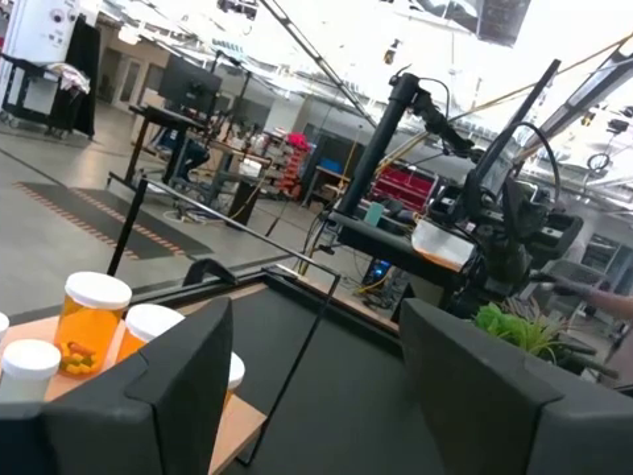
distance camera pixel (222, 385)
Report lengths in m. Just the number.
0.092
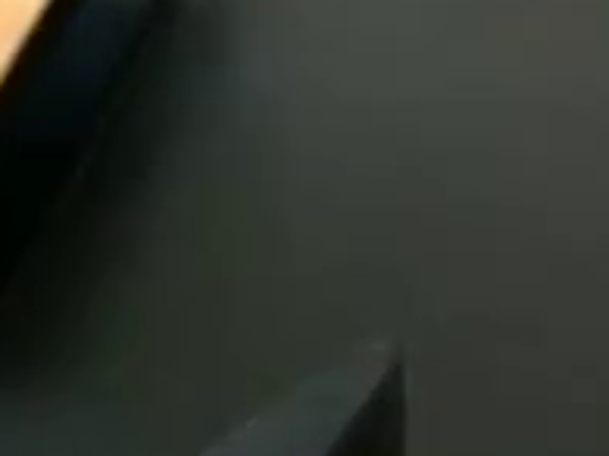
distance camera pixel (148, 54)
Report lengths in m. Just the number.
0.422
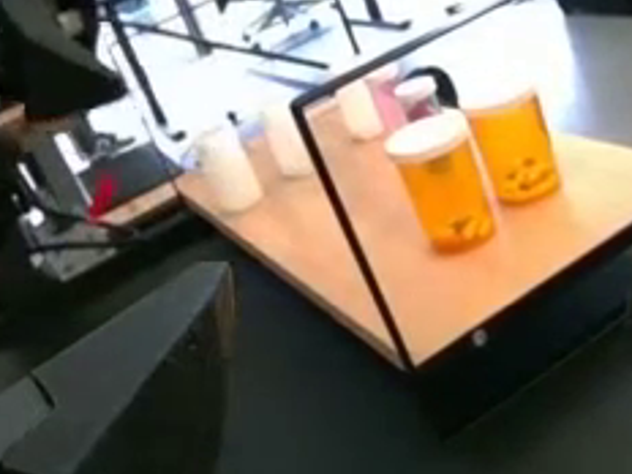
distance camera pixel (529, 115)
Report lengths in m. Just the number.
0.482
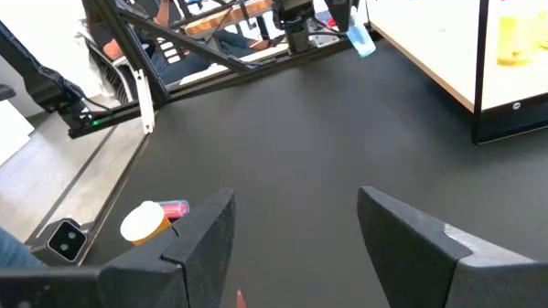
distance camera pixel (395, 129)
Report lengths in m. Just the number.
0.400
